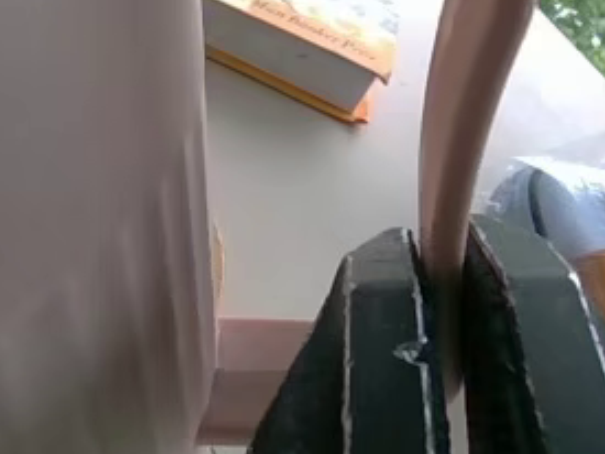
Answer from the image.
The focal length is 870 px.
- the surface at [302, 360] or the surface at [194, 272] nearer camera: The surface at [302, 360]
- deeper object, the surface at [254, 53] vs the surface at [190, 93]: The surface at [254, 53]
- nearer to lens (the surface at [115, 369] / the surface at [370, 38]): The surface at [115, 369]
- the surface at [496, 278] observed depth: 79 mm
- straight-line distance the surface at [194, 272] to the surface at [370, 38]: 293 mm
